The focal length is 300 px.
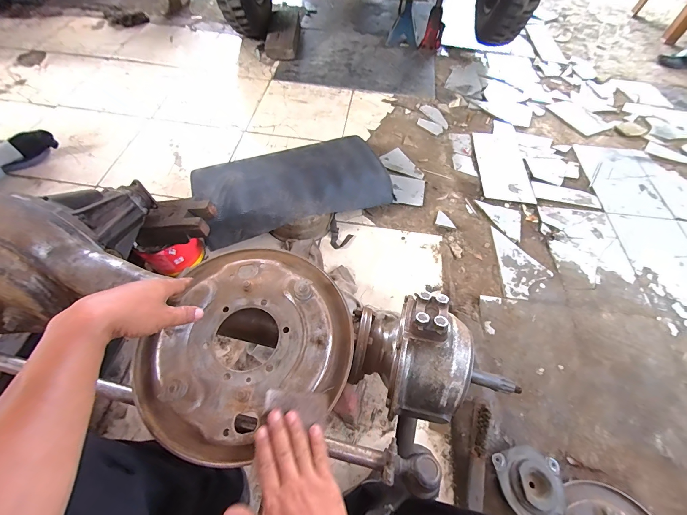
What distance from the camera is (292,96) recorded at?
1.39 metres

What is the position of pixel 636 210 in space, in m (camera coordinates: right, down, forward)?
(1.061, -0.170, 1.094)

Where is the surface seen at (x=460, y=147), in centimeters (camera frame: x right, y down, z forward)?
(48.8, -46.0, 126.6)

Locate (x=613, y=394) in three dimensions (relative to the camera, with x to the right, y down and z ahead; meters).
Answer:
(0.674, 0.342, 0.754)

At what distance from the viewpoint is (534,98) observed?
57.79 inches

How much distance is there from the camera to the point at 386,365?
0.47 meters

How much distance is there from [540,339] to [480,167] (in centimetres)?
68.9

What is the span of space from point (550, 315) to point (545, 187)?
526 millimetres

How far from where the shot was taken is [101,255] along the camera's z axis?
0.52 m

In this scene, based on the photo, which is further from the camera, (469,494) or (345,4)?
(345,4)

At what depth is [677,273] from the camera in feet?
3.12

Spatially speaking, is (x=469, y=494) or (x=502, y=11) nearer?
(x=469, y=494)

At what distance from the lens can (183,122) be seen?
124.8cm

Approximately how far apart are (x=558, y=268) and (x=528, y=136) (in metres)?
0.66

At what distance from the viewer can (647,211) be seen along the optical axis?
1.09 meters

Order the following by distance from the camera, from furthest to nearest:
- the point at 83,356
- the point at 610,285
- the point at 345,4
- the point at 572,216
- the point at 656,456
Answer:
the point at 345,4 → the point at 572,216 → the point at 610,285 → the point at 656,456 → the point at 83,356

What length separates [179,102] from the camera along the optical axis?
1306 millimetres

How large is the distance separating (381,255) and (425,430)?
49.0 centimetres

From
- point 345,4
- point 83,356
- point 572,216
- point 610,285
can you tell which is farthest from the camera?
point 345,4

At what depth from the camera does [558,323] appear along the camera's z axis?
857mm

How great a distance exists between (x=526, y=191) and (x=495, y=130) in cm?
36.7

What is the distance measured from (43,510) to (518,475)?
743 mm
